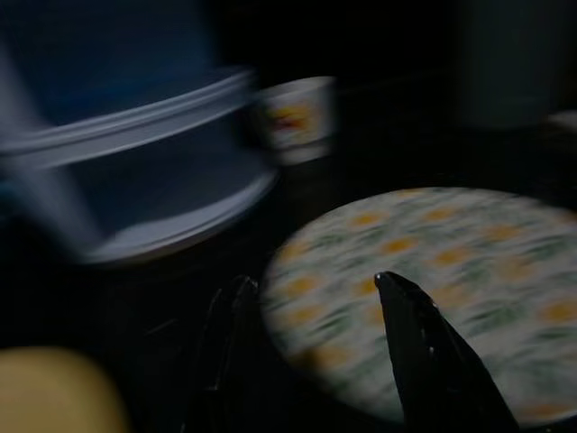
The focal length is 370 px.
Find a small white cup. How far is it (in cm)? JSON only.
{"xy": [297, 107], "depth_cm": 39.6}
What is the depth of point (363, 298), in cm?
21.7
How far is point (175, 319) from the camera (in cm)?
24.0
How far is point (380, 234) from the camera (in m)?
0.270
